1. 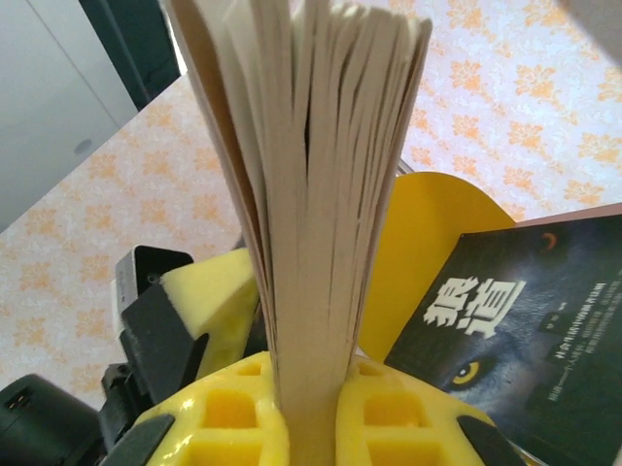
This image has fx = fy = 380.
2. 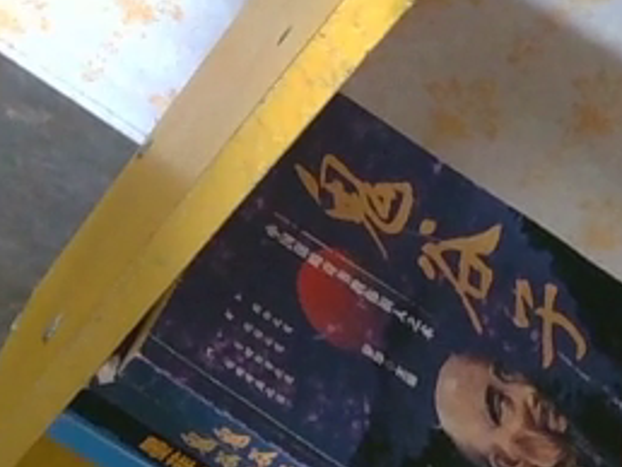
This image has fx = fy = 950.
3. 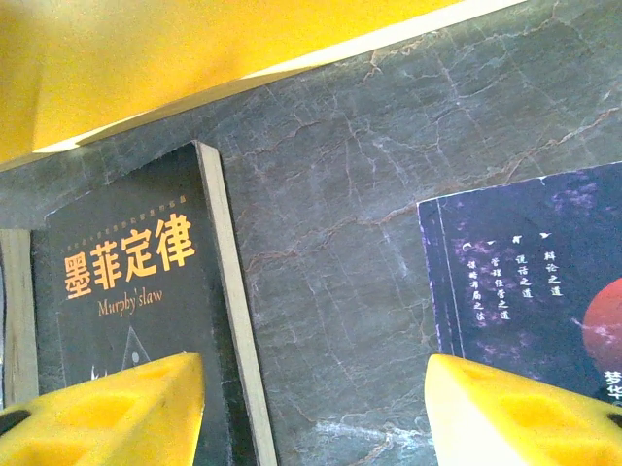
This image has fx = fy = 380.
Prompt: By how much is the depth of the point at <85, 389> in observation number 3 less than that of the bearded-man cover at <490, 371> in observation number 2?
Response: 0.267 meters

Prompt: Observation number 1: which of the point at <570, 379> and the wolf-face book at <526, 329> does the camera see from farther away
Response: The wolf-face book at <526, 329>

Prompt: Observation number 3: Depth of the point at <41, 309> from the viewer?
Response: About 0.279 meters

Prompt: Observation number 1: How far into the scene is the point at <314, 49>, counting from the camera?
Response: About 0.053 meters

